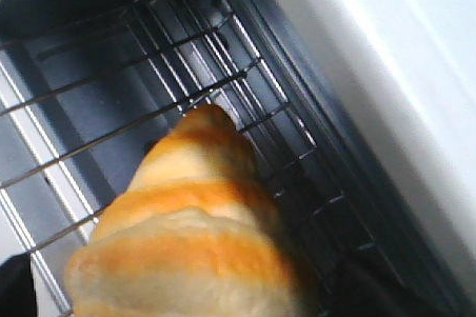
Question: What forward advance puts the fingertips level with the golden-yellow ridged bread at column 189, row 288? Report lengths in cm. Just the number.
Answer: 1.6

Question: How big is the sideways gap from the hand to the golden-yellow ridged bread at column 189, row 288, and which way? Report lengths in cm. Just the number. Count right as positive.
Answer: -0.2

